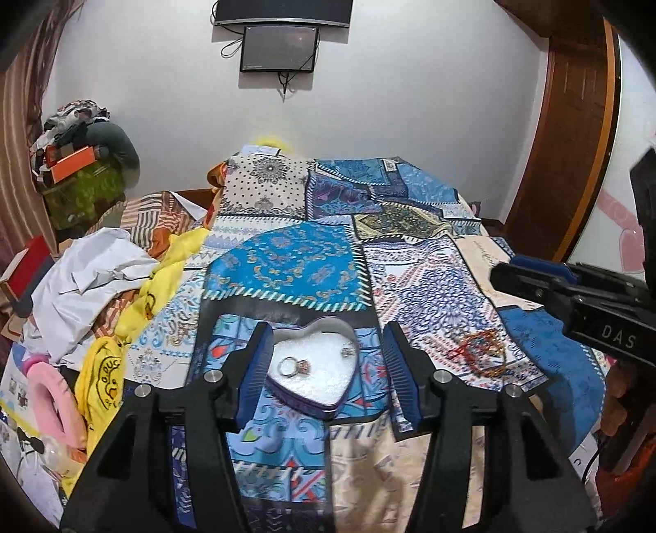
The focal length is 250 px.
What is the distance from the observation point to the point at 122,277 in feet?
1.611

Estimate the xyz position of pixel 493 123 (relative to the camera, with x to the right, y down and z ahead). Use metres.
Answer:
(1.268, -1.086, 1.404)

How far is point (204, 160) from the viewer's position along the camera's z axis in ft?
4.329

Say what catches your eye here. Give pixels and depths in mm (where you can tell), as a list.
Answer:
- pink band [49,394]
- wooden door [570,164]
- purple heart-shaped tin [321,405]: 185 mm
- pink stone [305,367]: 218 mm

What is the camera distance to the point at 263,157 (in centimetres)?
63.6

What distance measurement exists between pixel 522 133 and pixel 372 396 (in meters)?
2.387

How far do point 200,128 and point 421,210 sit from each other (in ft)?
4.339

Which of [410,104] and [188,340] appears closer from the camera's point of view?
[188,340]

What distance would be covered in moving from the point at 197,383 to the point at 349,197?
0.707 metres

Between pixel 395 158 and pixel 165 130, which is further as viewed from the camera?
pixel 165 130

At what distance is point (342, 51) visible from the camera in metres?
1.045

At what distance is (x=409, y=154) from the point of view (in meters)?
1.527

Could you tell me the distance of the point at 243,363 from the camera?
0.083 m

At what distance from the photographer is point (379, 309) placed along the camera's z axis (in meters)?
0.321

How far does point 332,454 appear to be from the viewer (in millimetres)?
166

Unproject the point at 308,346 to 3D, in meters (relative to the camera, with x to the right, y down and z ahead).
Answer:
(-0.020, 0.081, 0.241)

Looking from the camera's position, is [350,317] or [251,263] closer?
[350,317]

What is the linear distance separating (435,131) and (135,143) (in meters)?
1.981
